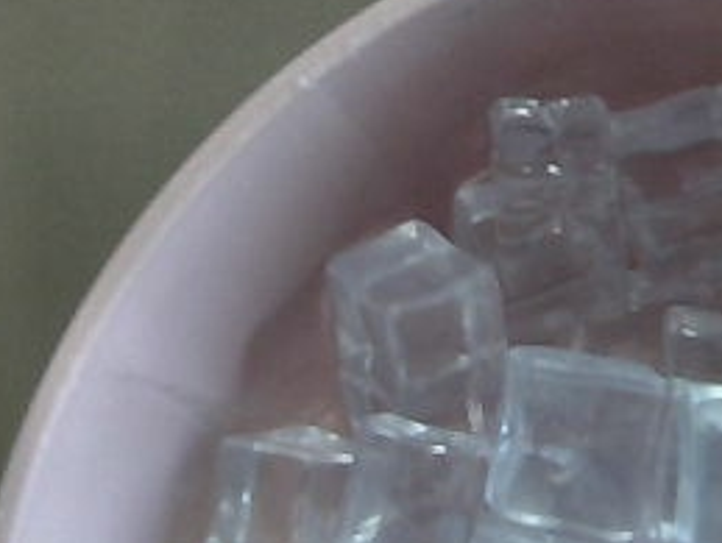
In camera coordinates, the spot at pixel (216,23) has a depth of 0.251 meters.
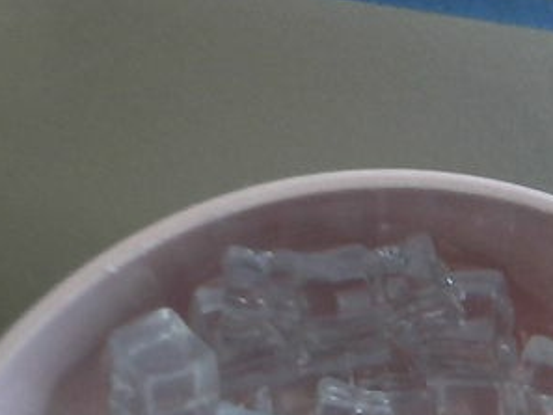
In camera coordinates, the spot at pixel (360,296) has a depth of 0.217 meters.
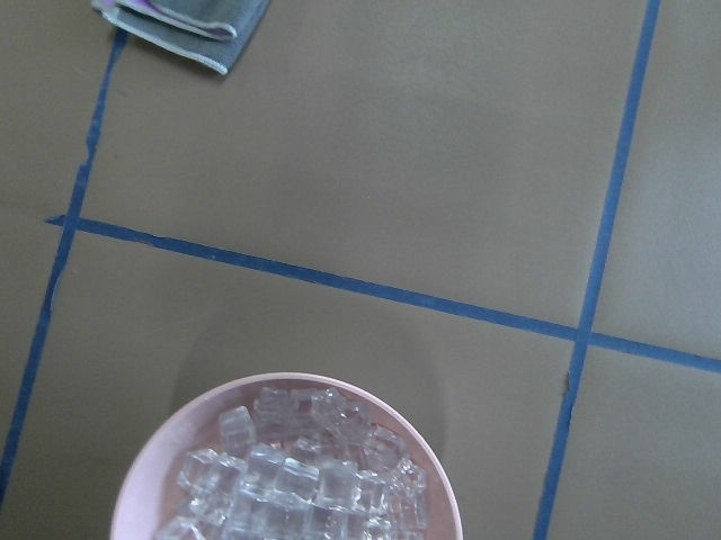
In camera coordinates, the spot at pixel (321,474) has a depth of 0.335 meters.
